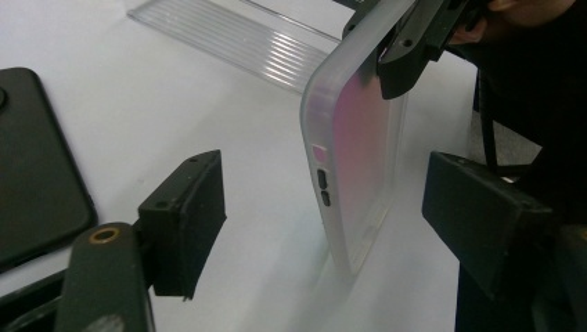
Query: Say the depth of the surface at 170,224.
Result: Approximately 0.073 m.
Query: Say the depth of the surface at 65,127.
Result: Approximately 0.231 m.
Query: Say the depth of the surface at 409,223.
Result: Approximately 0.254 m.
Query: Say the depth of the surface at 159,259.
Result: Approximately 0.076 m.
